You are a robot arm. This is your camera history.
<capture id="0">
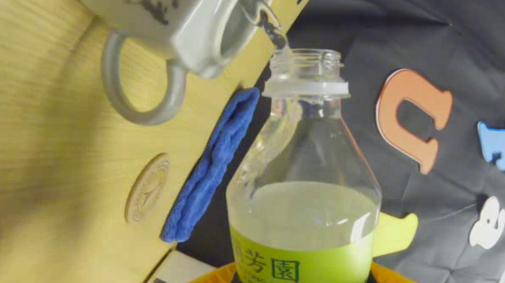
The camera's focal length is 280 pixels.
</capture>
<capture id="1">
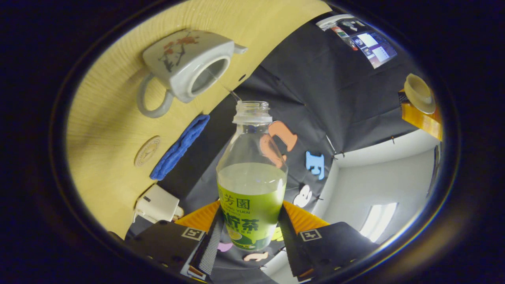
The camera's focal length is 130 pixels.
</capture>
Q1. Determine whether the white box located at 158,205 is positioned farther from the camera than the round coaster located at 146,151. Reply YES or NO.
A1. YES

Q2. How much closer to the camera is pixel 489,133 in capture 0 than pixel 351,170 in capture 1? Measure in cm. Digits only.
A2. 121.6

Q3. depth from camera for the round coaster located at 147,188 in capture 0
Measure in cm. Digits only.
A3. 30.7

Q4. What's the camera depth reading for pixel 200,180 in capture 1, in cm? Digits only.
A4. 62.7

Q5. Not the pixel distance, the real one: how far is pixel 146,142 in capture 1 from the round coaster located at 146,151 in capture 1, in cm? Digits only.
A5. 3.8

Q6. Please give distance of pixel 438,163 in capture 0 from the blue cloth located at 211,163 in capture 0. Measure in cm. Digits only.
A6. 76.9

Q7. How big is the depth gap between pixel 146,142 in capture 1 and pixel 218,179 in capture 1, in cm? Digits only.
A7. 10.5

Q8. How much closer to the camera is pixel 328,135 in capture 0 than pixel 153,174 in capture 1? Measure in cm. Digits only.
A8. 25.2

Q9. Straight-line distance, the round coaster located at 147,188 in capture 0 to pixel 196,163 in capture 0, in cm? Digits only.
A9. 19.9

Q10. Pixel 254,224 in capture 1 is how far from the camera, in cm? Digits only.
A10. 9.2

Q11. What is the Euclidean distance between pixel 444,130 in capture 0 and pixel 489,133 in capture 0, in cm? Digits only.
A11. 32.0

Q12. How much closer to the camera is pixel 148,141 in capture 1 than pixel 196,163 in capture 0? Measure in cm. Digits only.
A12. 29.6

